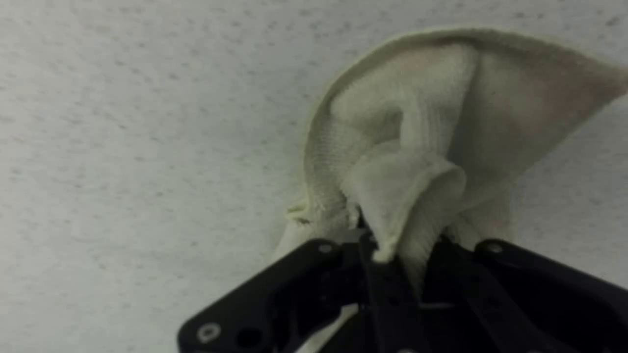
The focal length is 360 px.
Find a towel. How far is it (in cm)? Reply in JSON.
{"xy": [452, 107], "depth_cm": 13.7}
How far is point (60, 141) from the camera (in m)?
0.16
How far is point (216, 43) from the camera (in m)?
0.14
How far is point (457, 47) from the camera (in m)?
0.14
